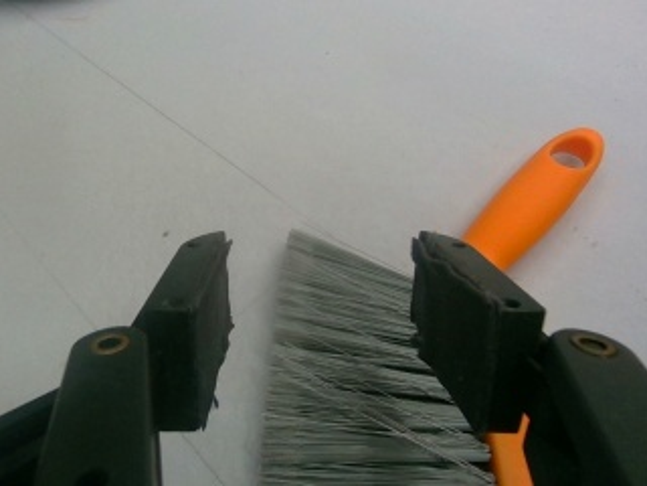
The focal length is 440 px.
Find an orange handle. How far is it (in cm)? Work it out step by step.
Position in the image: (536, 195)
Endpoints: (515, 172), (560, 213)
Span in the image = sqrt((560 - 515)^2 + (213 - 172)^2) = 61 px
Physical span: about 2.6 cm
Distance from the camera = focal length * physical span / span in the image = 440 * 2.6 / 61 = 18.8 cm
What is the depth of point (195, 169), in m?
0.210
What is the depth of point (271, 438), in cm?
14.1
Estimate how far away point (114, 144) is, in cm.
22.1
